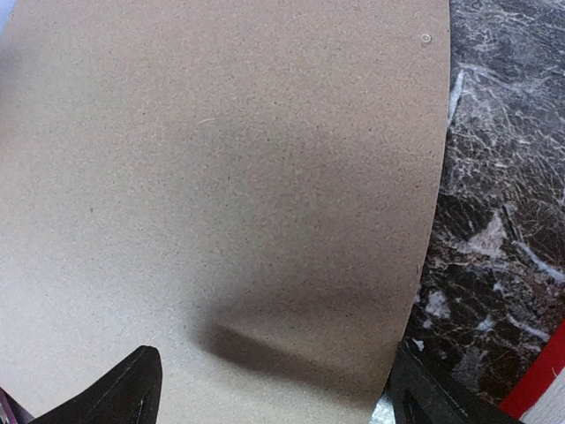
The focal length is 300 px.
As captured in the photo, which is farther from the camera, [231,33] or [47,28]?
[47,28]

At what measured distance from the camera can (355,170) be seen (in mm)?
97

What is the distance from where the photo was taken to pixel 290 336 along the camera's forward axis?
101 mm

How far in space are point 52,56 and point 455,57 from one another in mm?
224

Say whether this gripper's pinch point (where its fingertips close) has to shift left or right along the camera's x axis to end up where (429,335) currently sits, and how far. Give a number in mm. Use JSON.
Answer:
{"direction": "right", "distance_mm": 54}

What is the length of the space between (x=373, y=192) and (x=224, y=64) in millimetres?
75

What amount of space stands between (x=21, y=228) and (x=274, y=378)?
0.169 m

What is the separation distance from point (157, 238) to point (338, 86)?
0.089 m

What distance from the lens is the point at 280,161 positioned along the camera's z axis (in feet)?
0.336

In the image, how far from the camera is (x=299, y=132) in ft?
0.331

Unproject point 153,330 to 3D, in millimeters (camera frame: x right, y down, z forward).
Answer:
(-51, 50, 114)

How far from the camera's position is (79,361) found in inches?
4.97

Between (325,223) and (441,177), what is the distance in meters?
0.044

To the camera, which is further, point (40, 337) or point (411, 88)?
point (40, 337)

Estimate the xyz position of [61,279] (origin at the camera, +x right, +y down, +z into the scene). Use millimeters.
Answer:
(-113, 35, 130)

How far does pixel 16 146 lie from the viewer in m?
0.147

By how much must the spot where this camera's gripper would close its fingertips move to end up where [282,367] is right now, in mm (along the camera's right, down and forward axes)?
(2, 5, 7)

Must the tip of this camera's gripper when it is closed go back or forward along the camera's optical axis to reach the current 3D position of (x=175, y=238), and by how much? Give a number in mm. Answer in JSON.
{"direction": "forward", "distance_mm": 18}

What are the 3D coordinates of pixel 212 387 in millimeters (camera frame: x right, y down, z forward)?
(-25, 71, 108)

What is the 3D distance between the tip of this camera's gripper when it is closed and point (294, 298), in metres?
0.025

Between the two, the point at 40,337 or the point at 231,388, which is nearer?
the point at 231,388

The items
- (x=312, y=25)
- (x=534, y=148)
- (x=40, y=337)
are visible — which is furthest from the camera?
(x=40, y=337)

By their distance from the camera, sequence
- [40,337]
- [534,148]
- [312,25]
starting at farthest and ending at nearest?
[40,337] > [312,25] > [534,148]

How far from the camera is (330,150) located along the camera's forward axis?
99 mm

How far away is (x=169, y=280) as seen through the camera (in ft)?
0.368

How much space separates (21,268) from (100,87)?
0.121m

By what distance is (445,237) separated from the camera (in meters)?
0.092
